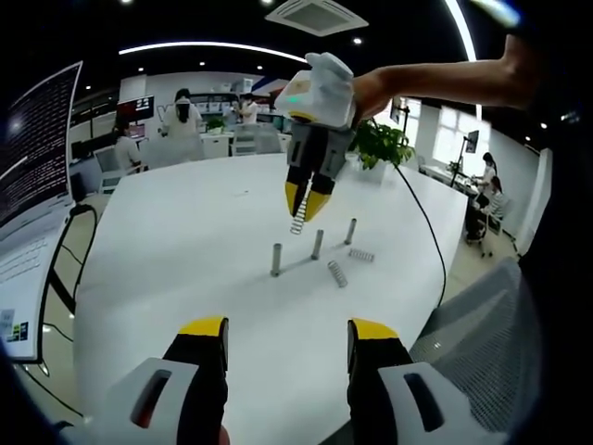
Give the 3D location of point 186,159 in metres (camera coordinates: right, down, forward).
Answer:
(-0.719, -0.490, 1.140)

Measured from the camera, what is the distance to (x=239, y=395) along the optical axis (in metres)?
0.147

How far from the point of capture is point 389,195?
76.8cm

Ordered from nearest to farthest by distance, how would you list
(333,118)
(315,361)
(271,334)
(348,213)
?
1. (333,118)
2. (315,361)
3. (271,334)
4. (348,213)

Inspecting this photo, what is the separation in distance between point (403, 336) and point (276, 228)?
0.333 meters

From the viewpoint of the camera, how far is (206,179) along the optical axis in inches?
27.68

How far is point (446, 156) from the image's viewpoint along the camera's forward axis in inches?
144.89

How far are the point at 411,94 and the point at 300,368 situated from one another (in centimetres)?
39.0

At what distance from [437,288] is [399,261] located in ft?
0.349

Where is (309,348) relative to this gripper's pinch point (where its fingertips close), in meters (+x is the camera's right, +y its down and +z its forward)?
(0.019, 0.084, 0.094)

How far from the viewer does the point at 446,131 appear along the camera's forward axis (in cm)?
348.8

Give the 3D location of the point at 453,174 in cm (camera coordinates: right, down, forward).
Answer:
(313.5, -110.3, 272.2)

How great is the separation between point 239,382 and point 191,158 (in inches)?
53.96

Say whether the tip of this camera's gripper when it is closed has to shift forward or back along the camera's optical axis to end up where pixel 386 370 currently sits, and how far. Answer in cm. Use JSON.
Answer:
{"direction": "back", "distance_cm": 6.1}

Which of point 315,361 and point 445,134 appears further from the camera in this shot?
point 445,134

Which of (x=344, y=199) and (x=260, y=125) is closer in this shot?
(x=344, y=199)

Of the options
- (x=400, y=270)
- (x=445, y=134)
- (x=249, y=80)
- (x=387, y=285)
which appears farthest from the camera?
(x=249, y=80)

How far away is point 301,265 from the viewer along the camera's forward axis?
340 millimetres

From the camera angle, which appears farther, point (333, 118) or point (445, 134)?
point (445, 134)

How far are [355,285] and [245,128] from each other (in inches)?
119.91

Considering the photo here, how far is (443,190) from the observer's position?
1.172 m

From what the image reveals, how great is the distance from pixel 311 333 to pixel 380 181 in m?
0.897

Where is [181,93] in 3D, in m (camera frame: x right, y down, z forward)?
(-1.362, -1.704, 1.677)

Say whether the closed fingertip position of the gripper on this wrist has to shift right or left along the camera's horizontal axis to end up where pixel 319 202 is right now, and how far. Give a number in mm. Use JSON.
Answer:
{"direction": "right", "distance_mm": 30}

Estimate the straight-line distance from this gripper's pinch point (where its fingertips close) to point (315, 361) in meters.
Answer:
0.125

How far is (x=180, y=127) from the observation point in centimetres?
181.7

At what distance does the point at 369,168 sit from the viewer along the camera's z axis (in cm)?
86.2
